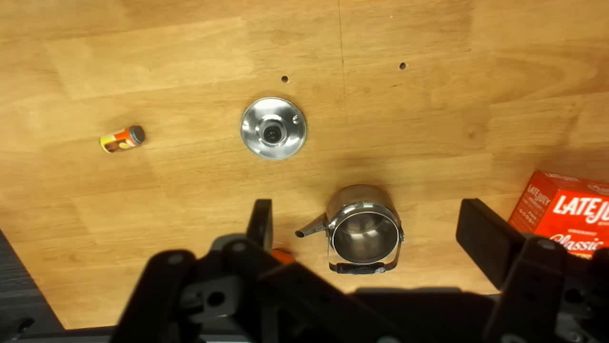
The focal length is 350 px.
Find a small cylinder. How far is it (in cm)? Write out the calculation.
Position in the image: (122, 139)
Edge pixels: (103, 148), (144, 132)
Span in the image = √((144 - 103)² + (148 - 132)²) = 44 px
True span ≈ 6.0 cm
Distance = focal length × true span / span in the image = 350 × 6.0 / 44 = 47.7 cm
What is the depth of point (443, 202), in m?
0.568
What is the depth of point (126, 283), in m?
0.661
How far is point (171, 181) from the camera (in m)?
0.556
